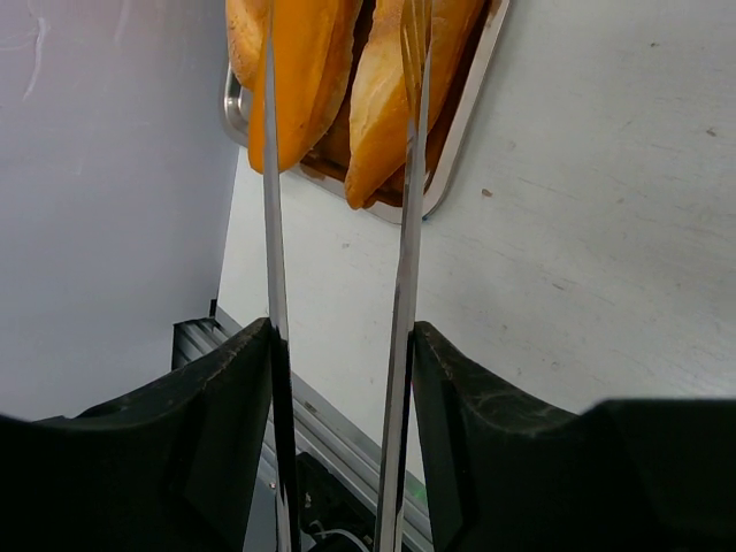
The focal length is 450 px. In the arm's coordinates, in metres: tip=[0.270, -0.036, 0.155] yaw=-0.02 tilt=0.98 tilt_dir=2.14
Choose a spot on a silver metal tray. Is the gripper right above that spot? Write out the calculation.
Silver metal tray: at (236, 106)
Going straight down, the gripper lands at: (513, 285)
Gap right in the picture ~ -0.272 m
Gap up in the picture ~ 0.146 m
Picture right, in the arm's axes = (cos(yaw), sin(yaw)) = (cos(-0.02), sin(-0.02)) = (1.000, -0.020)
Picture up, in the arm's axes = (-sin(yaw), cos(yaw)) = (0.020, 1.000)
Move = gap right * picture right + gap up * picture up = -0.272 * (1.000, -0.020) + 0.146 * (0.020, 1.000) = (-0.269, 0.151) m
Target = tip + move = (0.270, -0.036) + (-0.269, 0.151) = (0.001, 0.115) m
Length of the move = sqrt((-0.269)**2 + 0.151**2) = 0.308 m
Lined up (within 0.02 m)? 0.308 >= 0.02, so no
